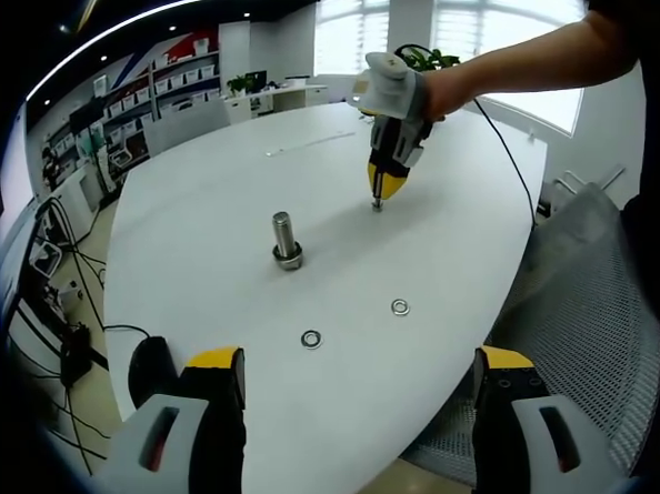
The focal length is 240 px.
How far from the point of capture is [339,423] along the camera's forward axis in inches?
5.89

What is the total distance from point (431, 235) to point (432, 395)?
0.22 meters

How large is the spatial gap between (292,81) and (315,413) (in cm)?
391.3

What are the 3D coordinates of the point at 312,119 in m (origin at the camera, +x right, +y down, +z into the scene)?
(-0.082, -0.532, 0.879)

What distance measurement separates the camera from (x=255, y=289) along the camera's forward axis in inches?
10.04

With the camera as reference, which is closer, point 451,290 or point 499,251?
point 451,290

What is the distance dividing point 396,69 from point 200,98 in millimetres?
4810

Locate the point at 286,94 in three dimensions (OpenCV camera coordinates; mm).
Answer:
(-735, -2353, 3062)

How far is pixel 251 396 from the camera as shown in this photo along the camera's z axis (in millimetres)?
166

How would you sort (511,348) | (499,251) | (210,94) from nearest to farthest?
(511,348) < (499,251) < (210,94)

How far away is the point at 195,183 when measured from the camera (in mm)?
479

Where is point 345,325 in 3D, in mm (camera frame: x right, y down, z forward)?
(14, 77, 219)

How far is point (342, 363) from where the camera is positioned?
0.19 m

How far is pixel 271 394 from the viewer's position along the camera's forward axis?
0.17 meters

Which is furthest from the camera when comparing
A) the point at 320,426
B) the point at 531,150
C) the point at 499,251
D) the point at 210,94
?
the point at 210,94

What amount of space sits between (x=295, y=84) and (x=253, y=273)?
12.163ft

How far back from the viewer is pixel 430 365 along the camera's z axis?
18.1 centimetres

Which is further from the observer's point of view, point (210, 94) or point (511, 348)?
point (210, 94)

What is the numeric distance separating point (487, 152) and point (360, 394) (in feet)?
2.79

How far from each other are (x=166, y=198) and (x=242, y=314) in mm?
404

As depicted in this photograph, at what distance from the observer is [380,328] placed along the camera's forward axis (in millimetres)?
215

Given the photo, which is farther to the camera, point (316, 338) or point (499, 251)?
point (499, 251)

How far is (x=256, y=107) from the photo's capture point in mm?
3132
